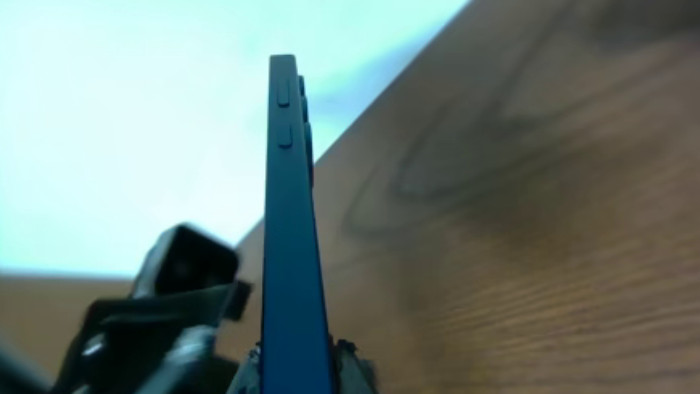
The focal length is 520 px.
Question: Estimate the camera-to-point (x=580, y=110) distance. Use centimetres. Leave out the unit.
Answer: 32.8

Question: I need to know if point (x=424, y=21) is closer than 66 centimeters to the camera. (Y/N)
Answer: Y.

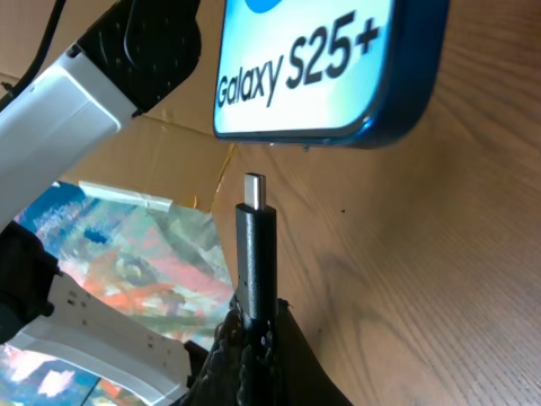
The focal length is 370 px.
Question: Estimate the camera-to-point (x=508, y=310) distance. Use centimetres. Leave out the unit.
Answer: 28.0

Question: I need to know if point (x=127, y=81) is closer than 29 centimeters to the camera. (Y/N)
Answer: Y.

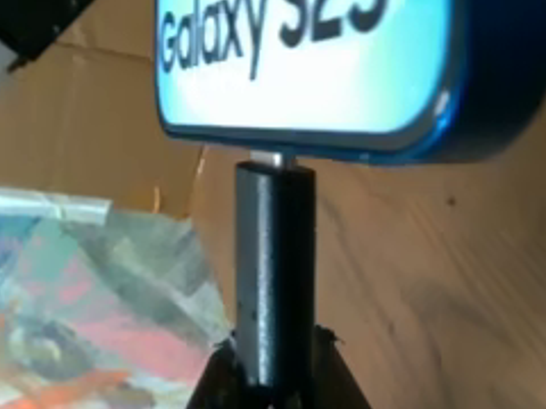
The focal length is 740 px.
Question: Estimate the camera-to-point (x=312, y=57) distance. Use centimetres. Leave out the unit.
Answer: 7.2

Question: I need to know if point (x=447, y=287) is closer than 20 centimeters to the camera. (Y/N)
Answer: N.

